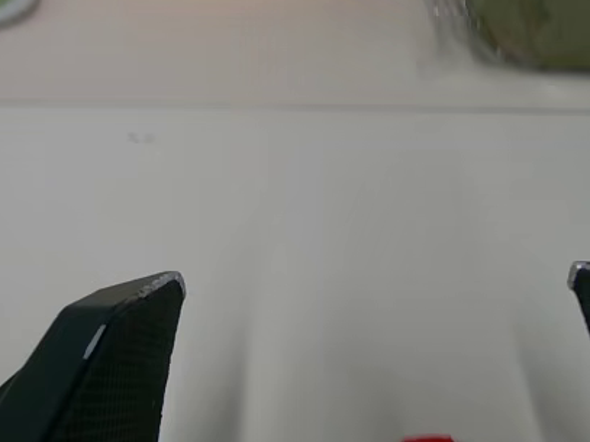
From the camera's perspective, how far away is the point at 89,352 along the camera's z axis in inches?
2.61

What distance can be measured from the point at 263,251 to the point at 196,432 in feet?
0.202

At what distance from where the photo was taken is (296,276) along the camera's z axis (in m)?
0.170

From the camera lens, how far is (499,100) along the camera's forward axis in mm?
244

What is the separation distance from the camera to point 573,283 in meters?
0.101

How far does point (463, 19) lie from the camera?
0.772 feet

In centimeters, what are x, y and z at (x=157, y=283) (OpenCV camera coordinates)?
(-2.2, 1.0, 9.1)

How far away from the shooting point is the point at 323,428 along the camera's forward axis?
133mm

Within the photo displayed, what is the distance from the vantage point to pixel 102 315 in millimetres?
73

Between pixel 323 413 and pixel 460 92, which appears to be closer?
pixel 323 413

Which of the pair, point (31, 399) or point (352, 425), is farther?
point (352, 425)

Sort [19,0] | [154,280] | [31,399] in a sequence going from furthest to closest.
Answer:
1. [19,0]
2. [154,280]
3. [31,399]

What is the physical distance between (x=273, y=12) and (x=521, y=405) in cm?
24.8

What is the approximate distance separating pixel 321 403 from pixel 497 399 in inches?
1.71

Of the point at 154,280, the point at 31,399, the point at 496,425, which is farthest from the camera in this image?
the point at 496,425

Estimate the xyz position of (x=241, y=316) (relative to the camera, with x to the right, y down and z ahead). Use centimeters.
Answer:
(-1.5, 2.7, 16.0)

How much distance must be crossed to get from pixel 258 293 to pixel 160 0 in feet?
0.732

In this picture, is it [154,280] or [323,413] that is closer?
[154,280]

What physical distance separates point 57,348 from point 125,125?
180 millimetres

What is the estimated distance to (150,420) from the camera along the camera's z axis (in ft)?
0.270

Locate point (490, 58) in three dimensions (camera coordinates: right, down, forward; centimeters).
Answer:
(9.2, -7.6, 26.5)

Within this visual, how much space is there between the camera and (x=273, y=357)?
149 mm

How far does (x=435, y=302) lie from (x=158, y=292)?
0.095m
